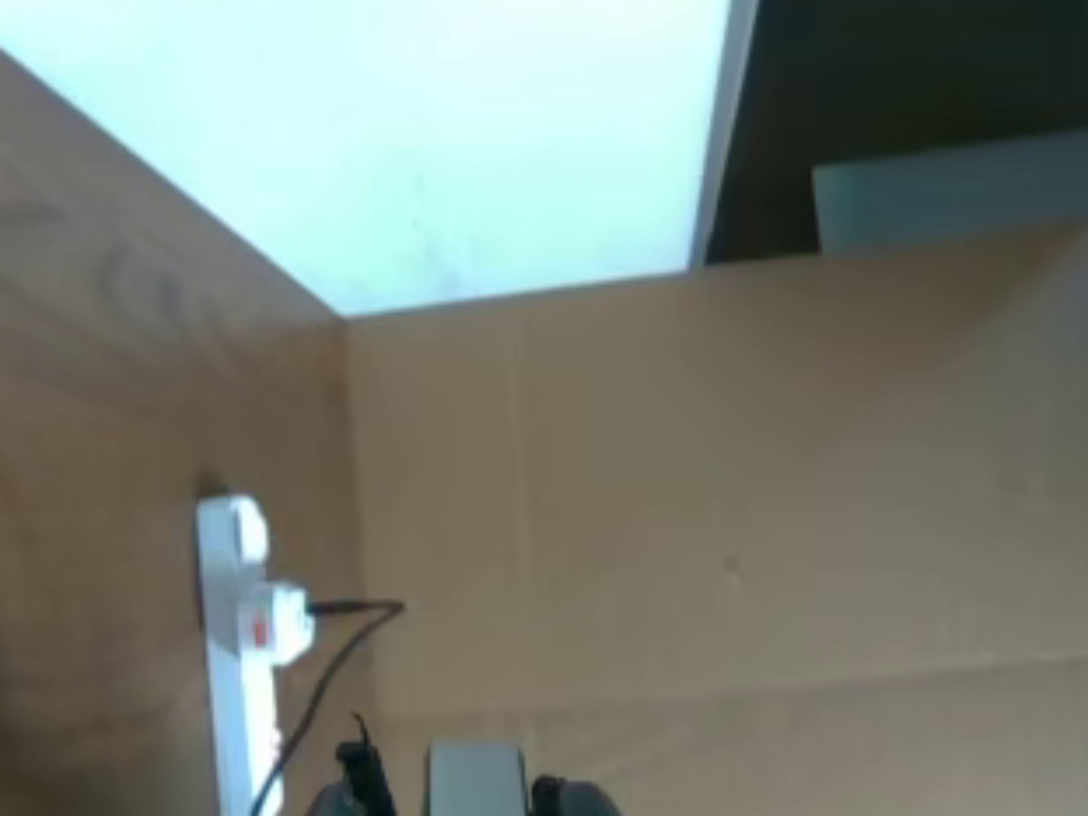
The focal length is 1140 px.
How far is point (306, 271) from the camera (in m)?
0.990
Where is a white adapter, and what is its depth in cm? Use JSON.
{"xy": [257, 618], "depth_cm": 71.0}
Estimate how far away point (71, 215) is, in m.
0.609
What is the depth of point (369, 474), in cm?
118.2
